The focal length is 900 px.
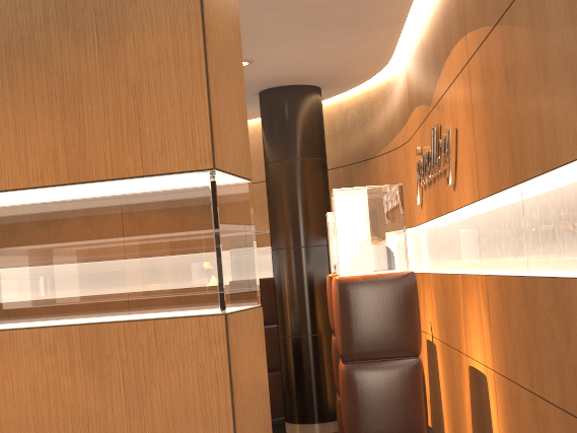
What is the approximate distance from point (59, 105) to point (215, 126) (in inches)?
18.4

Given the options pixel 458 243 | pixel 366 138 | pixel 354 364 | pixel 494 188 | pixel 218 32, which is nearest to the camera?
pixel 218 32

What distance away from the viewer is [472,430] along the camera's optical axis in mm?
5615

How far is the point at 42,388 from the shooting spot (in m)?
2.59

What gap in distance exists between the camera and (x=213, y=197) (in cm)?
251

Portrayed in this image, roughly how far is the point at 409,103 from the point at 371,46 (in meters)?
0.63

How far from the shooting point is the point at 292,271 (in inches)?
335

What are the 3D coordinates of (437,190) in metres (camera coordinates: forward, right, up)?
(6.34, 1.05, 0.18)

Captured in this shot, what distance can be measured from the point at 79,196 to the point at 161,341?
1.58 feet

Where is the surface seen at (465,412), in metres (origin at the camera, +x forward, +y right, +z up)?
(5.80, 1.16, -1.28)

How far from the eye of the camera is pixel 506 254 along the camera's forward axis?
14.0 feet

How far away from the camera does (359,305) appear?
5061mm

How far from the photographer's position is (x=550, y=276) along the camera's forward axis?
11.5ft

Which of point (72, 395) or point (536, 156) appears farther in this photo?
point (536, 156)

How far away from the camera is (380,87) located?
339 inches

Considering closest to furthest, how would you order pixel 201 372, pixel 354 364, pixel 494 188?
pixel 201 372, pixel 494 188, pixel 354 364

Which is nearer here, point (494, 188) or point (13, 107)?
point (13, 107)

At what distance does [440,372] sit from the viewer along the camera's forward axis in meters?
6.90

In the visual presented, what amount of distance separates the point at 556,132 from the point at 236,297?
1.41 m

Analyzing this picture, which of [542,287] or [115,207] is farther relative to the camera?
[542,287]

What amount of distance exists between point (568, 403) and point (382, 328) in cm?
178

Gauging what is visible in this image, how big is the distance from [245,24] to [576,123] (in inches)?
148

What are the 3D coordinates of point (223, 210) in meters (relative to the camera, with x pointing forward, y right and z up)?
(2.56, -0.18, 0.02)
